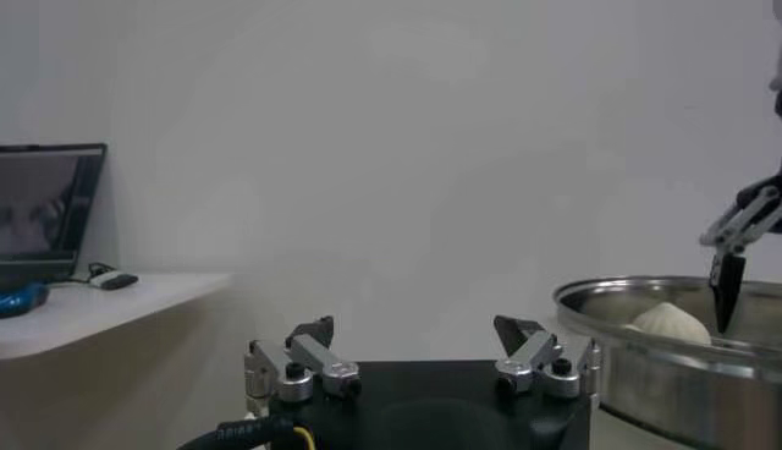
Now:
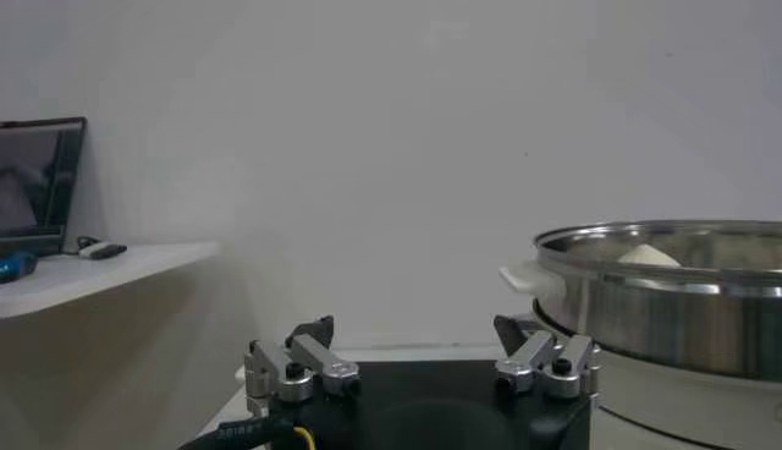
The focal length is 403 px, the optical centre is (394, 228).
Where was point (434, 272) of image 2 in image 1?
[444, 312]
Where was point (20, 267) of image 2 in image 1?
[32, 299]
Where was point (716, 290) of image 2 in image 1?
[750, 374]
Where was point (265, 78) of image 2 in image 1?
[284, 113]
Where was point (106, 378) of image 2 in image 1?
[106, 406]
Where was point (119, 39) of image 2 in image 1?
[144, 70]
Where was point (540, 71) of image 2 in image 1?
[558, 116]
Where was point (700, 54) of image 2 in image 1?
[720, 105]
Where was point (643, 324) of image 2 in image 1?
[670, 400]
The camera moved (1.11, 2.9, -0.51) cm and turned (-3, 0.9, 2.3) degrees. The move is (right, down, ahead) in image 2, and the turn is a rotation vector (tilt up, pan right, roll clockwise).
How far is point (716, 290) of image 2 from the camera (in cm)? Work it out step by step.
In image 1: (750, 374)
Lens distortion: small
Without the rotation = (750, 374) rotated by (3, -0.9, -2.3) degrees = (738, 335)
Disparity in y = 335 − 290 = 45 px
Pixels from centre = 335 − 228 = 107 px
Depth = (focal length × move down − pixels from centre × move ahead) / disparity = (403 × 2.9 − 107 × (-0.51)) / 45 = (1168.7 − (-54.57)) / 45 = 1223.27 / 45 = 27.2 cm
